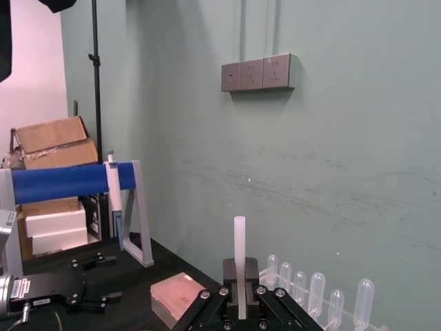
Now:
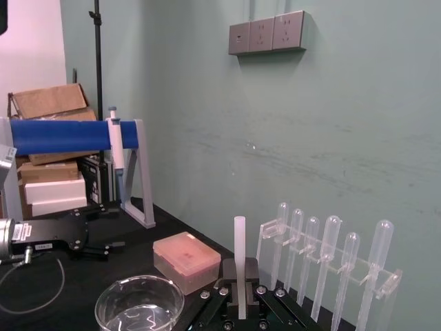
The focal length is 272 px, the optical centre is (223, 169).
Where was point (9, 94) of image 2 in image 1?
[12, 130]
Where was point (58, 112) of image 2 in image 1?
[59, 144]
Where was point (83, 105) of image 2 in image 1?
[84, 137]
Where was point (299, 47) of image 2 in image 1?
[287, 87]
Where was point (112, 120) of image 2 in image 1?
[110, 164]
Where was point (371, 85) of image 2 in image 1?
[357, 122]
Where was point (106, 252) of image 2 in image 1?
[103, 305]
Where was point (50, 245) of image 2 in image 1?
[48, 300]
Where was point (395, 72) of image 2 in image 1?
[379, 111]
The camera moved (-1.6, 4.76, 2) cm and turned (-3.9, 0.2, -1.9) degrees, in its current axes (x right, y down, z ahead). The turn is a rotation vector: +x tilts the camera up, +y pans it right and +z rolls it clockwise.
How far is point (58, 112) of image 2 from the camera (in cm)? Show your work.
Match in image 1: (59, 144)
Lens distortion: small
Corrected for the turn = (59, 144) rotated by (3.9, -0.2, 1.9) degrees = (57, 120)
Shift in y = 120 - 112 = 8 px, too small to triangulate
Depth ≈ 160.4 cm
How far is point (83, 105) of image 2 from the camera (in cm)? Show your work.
Match in image 1: (84, 137)
Lens distortion: small
Corrected for the turn = (84, 137) rotated by (3.9, -0.2, 1.9) degrees = (83, 113)
Shift in y = 113 - 105 = 8 px, too small to triangulate
Depth ≈ 167.5 cm
